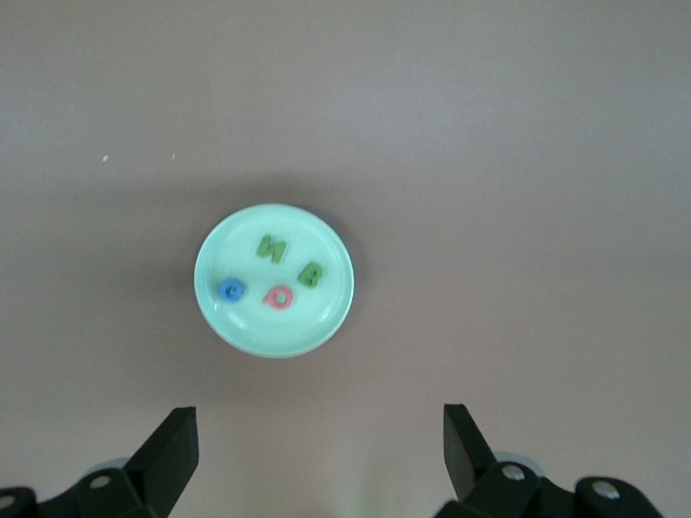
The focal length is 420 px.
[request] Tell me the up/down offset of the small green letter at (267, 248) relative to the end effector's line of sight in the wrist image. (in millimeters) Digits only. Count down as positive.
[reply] -32
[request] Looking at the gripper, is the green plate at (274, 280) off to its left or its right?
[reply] left
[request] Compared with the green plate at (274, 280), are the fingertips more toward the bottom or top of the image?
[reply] bottom
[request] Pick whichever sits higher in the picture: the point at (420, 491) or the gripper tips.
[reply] the gripper tips
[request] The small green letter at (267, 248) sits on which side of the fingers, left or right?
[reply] left
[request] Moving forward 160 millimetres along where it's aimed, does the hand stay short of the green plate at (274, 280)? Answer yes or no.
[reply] yes
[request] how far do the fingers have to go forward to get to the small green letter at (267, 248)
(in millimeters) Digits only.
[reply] 375
